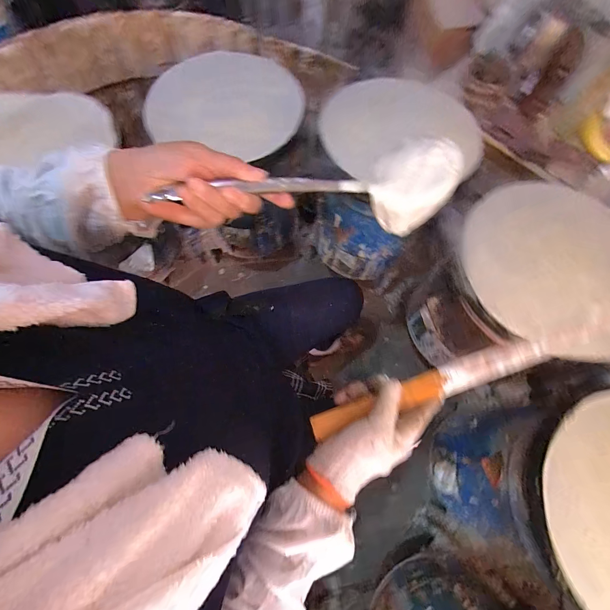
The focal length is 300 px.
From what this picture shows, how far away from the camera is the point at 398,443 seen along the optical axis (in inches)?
13.04

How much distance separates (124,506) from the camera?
16.5 centimetres

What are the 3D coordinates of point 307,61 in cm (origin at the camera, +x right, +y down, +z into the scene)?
(0.9, -100.2, 121.8)

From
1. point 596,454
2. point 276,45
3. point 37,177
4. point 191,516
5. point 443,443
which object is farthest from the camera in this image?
point 276,45

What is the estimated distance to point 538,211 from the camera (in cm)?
63.2

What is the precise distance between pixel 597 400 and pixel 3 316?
783mm

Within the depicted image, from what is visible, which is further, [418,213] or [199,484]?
[418,213]

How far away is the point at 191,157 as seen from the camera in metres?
0.272

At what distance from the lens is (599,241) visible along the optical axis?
0.582 meters

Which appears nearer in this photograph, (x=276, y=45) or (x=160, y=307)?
(x=160, y=307)

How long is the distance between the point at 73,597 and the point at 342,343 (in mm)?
1060

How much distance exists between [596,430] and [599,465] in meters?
0.054

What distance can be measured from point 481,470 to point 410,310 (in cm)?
48.0

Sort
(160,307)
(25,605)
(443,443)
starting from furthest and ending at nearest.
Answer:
(443,443)
(160,307)
(25,605)

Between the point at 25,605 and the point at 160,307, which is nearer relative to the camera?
the point at 25,605

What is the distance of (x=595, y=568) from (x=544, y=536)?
64mm

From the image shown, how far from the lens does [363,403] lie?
357mm

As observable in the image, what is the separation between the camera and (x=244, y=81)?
2.938 ft

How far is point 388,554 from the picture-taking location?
992 mm

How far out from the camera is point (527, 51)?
0.902m

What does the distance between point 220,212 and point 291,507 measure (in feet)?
1.031

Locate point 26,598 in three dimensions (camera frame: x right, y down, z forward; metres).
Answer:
(-0.109, 0.115, 0.116)

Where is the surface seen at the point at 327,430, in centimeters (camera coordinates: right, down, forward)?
(2.7, 15.0, 35.2)
